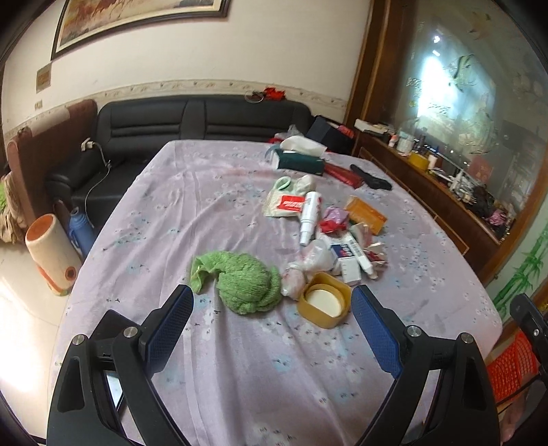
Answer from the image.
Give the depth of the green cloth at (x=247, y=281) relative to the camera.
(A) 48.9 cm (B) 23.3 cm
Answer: B
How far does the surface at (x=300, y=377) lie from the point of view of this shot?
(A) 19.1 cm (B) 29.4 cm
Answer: A
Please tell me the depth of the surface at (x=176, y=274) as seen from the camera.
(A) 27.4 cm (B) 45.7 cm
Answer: A
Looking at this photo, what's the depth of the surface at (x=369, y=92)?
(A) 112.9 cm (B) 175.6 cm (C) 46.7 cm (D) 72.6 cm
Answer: A
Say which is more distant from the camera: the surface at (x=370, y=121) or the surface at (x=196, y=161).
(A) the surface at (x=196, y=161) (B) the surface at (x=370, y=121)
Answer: B
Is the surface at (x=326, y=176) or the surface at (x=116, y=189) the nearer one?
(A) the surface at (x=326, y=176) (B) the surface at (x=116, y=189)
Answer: A
